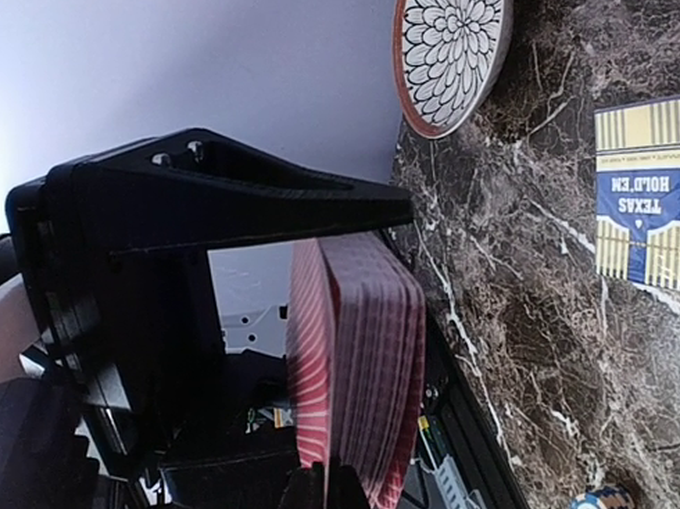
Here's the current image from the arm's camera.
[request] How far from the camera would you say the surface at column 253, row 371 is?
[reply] about 175 millimeters
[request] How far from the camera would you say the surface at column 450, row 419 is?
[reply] about 442 millimeters
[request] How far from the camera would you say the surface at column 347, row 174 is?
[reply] about 630 millimeters
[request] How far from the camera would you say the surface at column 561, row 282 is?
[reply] about 293 millimeters
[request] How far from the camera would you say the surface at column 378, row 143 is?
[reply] about 612 millimeters
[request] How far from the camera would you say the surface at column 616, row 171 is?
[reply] about 217 millimeters
